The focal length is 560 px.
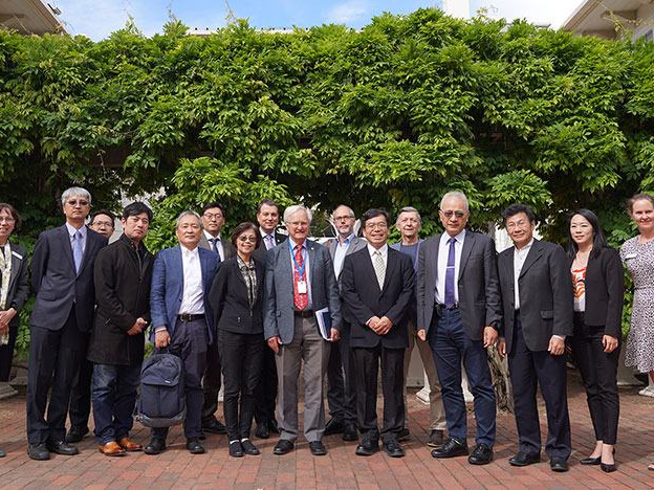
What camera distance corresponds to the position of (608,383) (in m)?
4.48

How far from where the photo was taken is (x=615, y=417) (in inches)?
175

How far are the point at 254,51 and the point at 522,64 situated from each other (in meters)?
3.51

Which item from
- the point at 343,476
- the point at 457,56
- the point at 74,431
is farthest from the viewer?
the point at 457,56

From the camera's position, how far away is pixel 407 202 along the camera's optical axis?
717cm

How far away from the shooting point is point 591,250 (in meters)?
4.57

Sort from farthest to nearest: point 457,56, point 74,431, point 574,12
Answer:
point 574,12, point 457,56, point 74,431

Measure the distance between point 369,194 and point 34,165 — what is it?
4.79 meters

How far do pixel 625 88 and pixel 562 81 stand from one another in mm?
957

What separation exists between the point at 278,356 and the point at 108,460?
1.62 meters

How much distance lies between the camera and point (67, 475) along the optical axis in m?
4.01

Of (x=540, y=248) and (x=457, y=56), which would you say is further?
(x=457, y=56)

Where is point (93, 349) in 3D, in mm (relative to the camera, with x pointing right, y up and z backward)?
(-1971, -882, -4613)

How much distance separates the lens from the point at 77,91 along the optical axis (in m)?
7.27

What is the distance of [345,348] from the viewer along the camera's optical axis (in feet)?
16.5

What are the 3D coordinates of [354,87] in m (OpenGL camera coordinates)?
(0.34, 1.97, -7.05)

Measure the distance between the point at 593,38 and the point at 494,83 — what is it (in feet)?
5.24

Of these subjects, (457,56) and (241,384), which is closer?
(241,384)

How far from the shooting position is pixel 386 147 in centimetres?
706

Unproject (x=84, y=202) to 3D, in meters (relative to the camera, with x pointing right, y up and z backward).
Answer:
(-2.13, 0.37, -4.79)

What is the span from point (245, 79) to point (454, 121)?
2.72 m

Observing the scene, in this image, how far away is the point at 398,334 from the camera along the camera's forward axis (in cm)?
483

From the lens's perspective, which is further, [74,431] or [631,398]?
[631,398]
